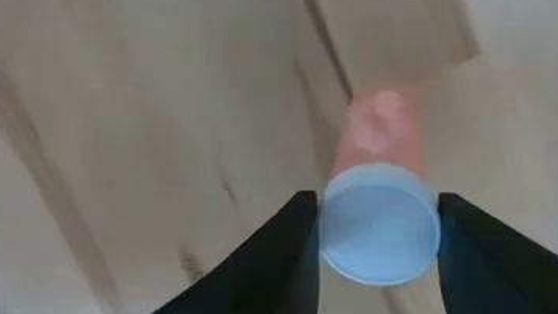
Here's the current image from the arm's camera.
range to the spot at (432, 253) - 9.9 centimeters
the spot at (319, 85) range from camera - 17.0 centimeters
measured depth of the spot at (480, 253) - 7.7 centimeters
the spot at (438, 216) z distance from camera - 9.8 centimeters
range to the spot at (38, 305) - 22.9 centimeters
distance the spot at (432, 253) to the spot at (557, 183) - 8.7 centimeters
